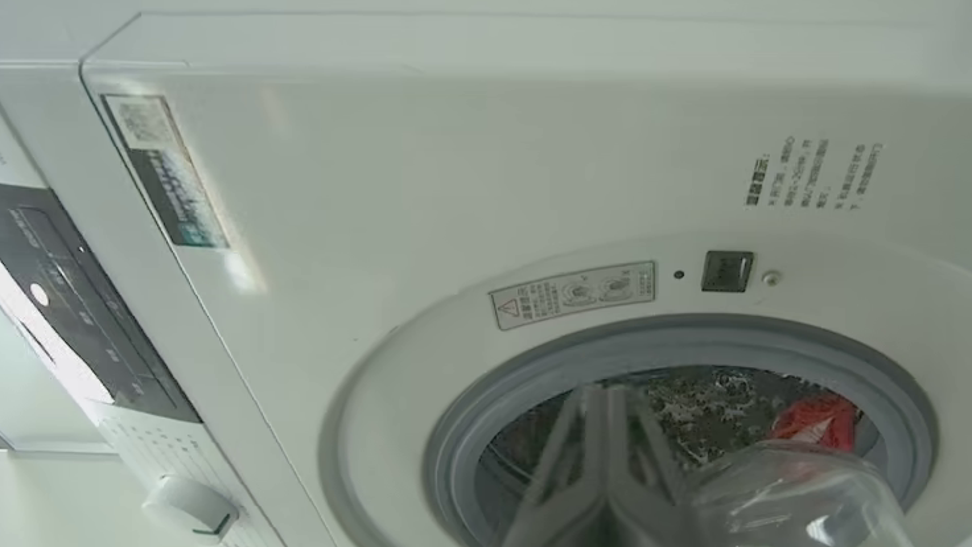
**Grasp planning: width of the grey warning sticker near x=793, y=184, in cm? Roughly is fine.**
3

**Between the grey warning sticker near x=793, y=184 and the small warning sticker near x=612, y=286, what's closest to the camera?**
grey warning sticker

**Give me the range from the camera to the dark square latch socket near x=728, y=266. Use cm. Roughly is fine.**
29

